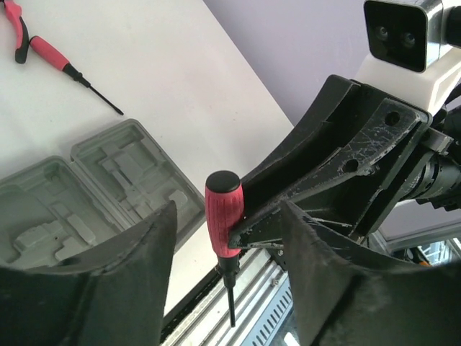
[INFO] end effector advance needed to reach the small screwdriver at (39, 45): 331 mm
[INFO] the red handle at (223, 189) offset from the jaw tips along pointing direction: 5 mm
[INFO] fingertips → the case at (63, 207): 290 mm
